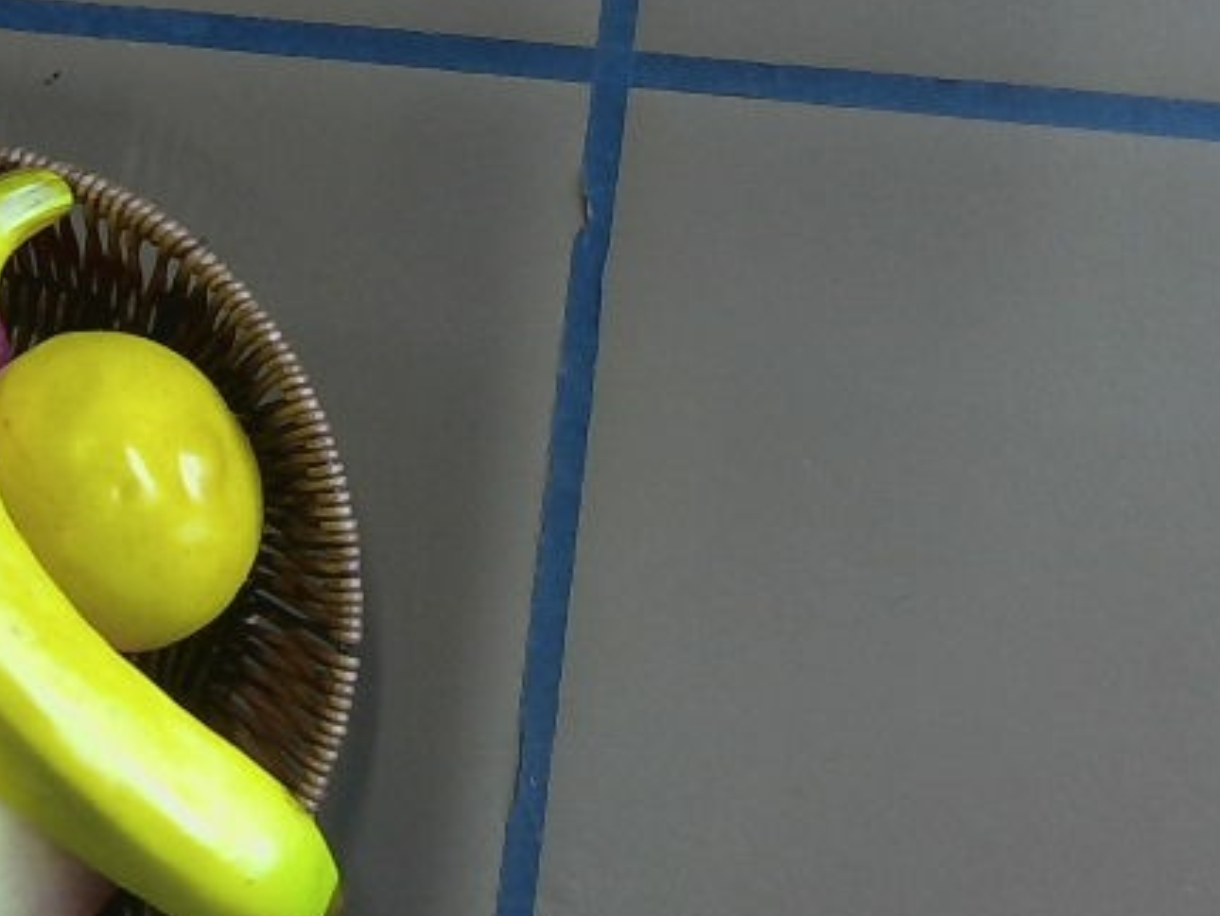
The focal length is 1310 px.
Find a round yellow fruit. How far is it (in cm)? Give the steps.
Pixel: (126, 469)
Edges: (41, 344), (219, 611)
Apparent span = sqrt((219 - 41)^2 + (611 - 344)^2) = 321 px
Real span: about 7.5 cm
Distance from the camera = focal length * real span / apparent span = 1310 * 7.5 / 321 = 30.6 cm
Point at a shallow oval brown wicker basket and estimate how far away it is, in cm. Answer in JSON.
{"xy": [270, 673], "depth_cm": 34.0}
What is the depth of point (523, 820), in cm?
35.7
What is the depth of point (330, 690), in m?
0.320
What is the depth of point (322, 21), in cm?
36.9
